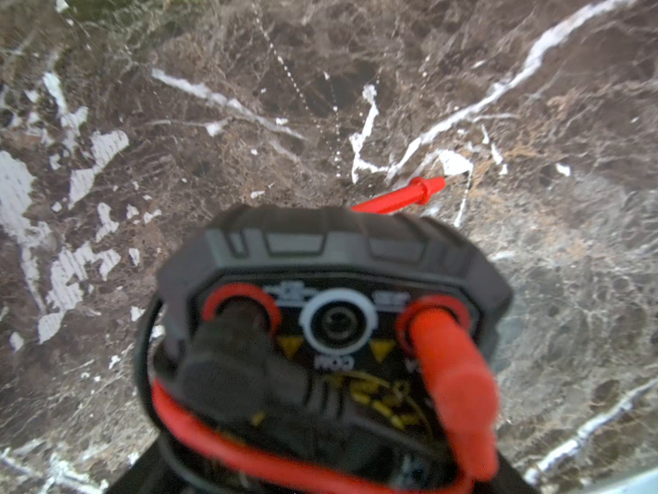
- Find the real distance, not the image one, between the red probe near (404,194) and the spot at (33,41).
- Around 0.206 metres
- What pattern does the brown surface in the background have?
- White marble-like veins and patches
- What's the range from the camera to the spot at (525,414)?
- Around 0.155 metres
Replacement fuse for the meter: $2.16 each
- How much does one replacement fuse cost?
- $2.16
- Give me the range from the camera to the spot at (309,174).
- Around 0.144 metres
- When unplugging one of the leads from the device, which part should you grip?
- The plug, not the wire
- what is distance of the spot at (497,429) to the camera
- Around 0.155 metres
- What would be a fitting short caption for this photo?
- Multimeter with leads plugged in
